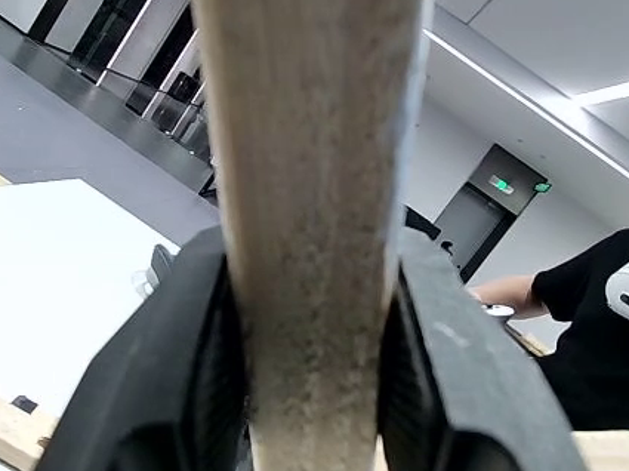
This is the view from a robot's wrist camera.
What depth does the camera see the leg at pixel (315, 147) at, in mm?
55 millimeters
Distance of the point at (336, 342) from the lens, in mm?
69 millimeters
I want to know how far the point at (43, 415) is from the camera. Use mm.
443 millimeters
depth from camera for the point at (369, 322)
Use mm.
67 millimeters
